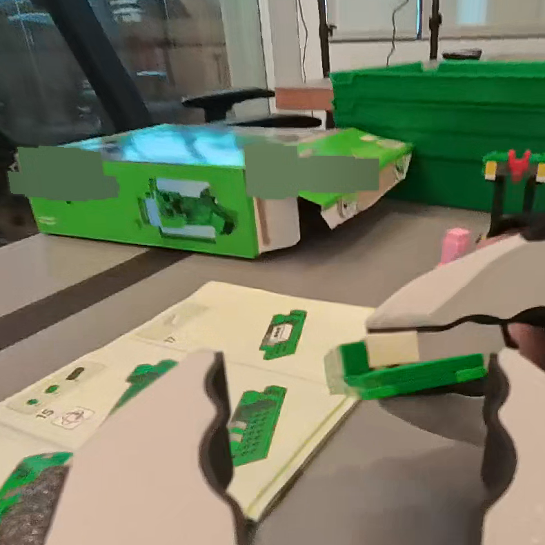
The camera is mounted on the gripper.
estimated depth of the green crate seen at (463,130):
0.580 m
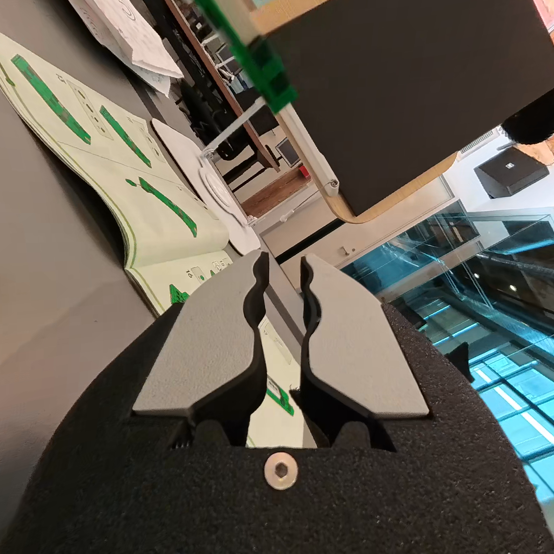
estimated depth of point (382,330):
0.084 m
